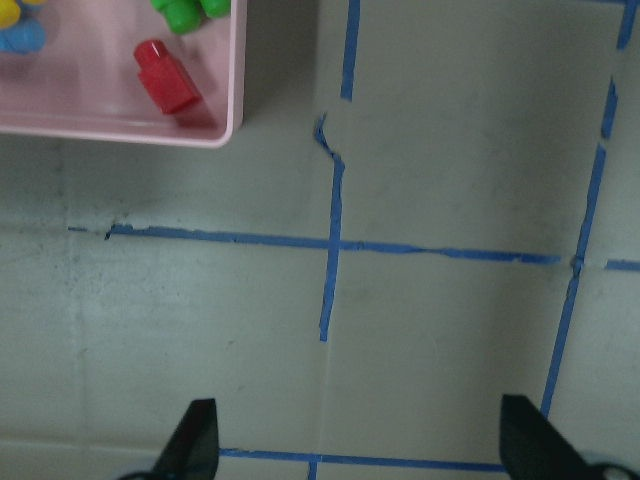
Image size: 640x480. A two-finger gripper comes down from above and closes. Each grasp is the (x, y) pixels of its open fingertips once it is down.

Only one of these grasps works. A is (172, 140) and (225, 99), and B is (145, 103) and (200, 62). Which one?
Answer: B

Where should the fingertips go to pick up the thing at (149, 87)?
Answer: [[141, 94], [195, 60]]

